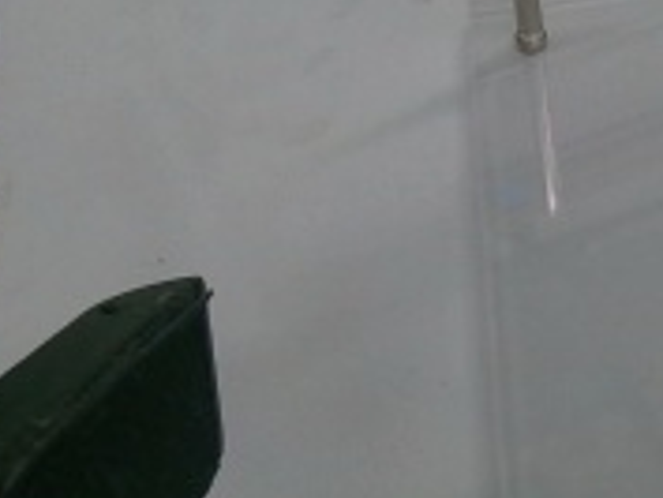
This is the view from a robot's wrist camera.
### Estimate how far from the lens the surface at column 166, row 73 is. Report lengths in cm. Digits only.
22.8

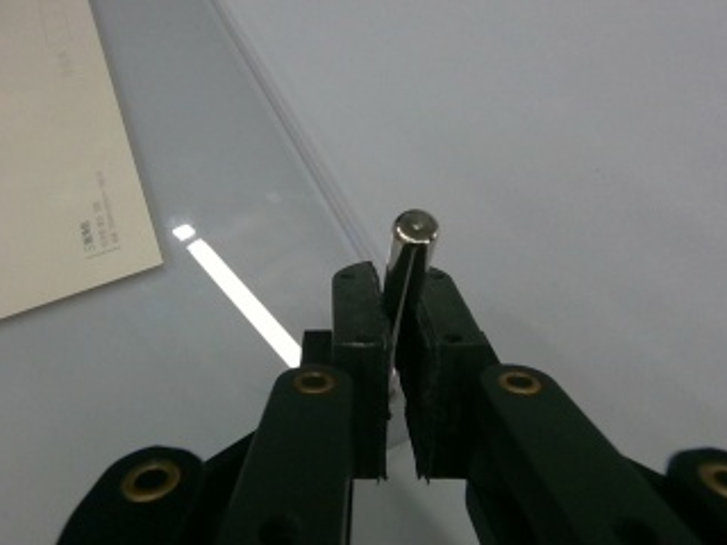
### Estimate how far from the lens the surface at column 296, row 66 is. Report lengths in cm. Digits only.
18.3

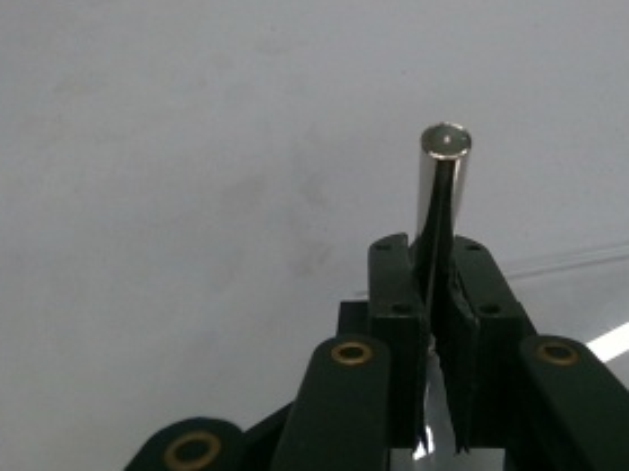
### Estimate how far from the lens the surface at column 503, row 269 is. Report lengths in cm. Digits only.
12.3

